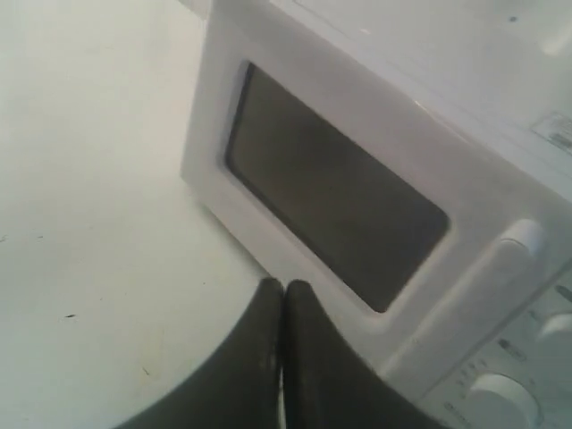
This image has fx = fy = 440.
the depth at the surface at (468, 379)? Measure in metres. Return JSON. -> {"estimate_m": 0.321}
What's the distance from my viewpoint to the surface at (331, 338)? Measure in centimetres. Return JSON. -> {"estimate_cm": 8.8}
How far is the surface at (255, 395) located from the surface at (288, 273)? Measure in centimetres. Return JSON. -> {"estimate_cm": 37.1}
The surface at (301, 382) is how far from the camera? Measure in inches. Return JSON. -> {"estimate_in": 2.9}
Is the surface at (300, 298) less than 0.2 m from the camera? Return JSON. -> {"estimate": true}
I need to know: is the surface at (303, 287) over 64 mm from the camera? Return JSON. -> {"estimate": true}
